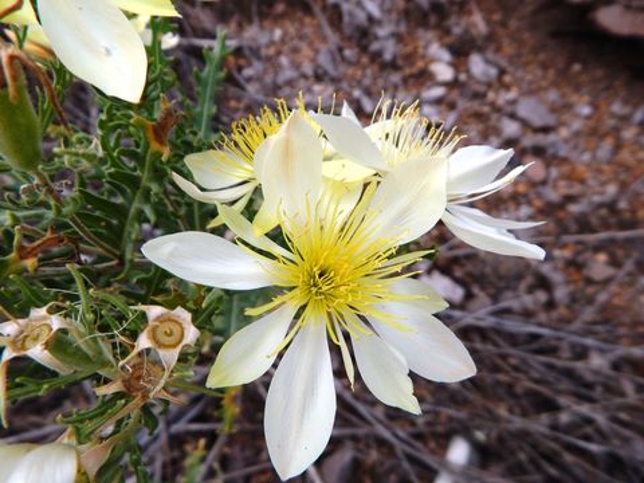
[request] Say whether the blazingstar flower near (325, 295) is located less than 50 centimetres from the camera that shot this.
[reply] yes
[request] what is distance of the white petal near (208, 260) to the camera
Report lengths in centimetres. Just the number.
[reply] 21.2
[request] Of the white flower near (428, 146) and the surface at (128, 374), which sits deeper in the scene?
[reply] white flower near (428, 146)
[request] Tell me how far into the scene the green stem near (136, 211) sits, measured from the camera. Report lengths in centimetres. Just the number.
[reply] 25.1
[request] What depth does the camera see the surface at (205, 161) at? Report lengths in centimetres. Just the number.
[reply] 23.6
[request] Guess how far the surface at (529, 379) is from the lens. Report lengths in centimetres. Just the number.
[reply] 37.5
[request] What's the depth to the surface at (617, 401)? Report lengths in centimetres. Just the number.
[reply] 36.1
